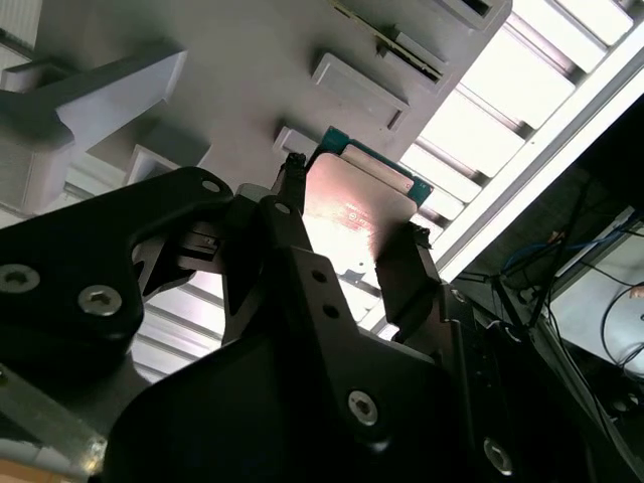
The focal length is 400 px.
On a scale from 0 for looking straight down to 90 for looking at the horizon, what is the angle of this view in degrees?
35
